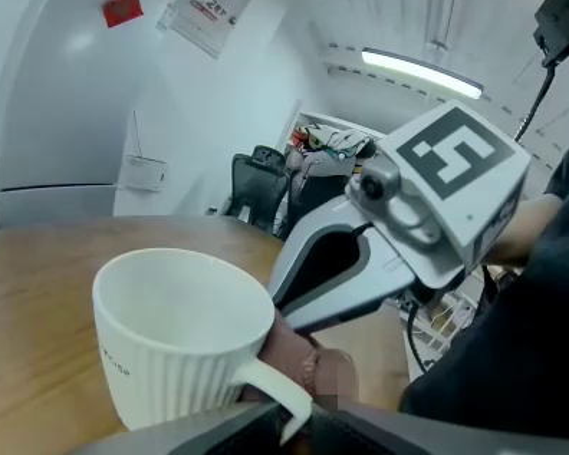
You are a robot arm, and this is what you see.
[request] what is distance between the mug at [181, 332] and the spot at pixel [181, 131]
[reply] Close to 161.1 centimeters.
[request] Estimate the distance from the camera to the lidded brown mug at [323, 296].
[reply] I can't answer that: there isn't a lidded brown mug in the photo.
